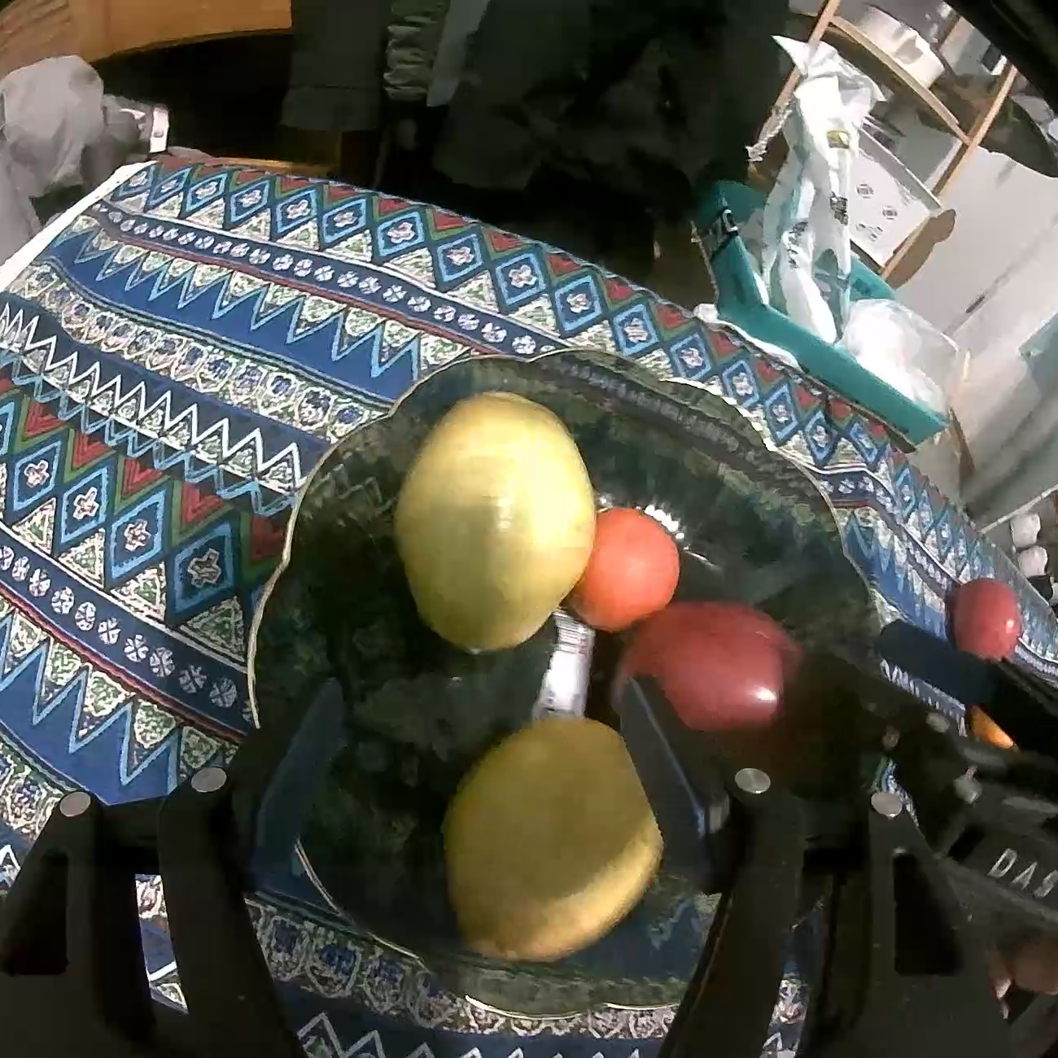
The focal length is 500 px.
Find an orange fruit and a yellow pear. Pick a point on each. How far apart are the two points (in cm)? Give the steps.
Orange fruit: at (626, 570), depth ≈ 17.0 cm
Yellow pear: at (553, 839), depth ≈ 11.6 cm
Gap across the image ≈ 7.6 cm
Depth gap = 17.0 - 11.6 = 5.4 cm
Distance = √(gap across the image² + depth gap²) = √(7.6² + 5.4²) = 9.3 cm
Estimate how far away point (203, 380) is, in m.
0.20
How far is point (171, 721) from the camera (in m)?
0.15
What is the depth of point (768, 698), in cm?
13.3
